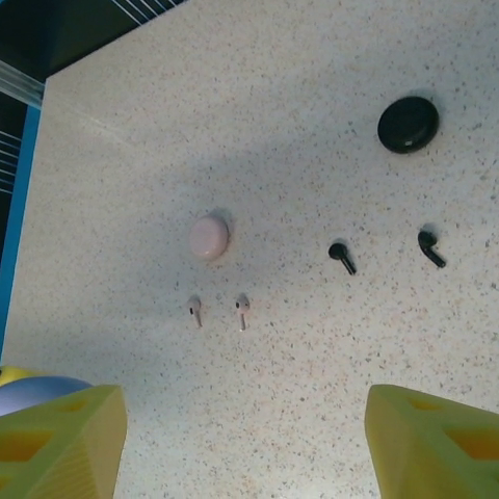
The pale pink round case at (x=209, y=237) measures 0.048 m across.
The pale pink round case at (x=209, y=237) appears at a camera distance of 0.439 m.
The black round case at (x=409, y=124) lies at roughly 0.336 m from the camera.
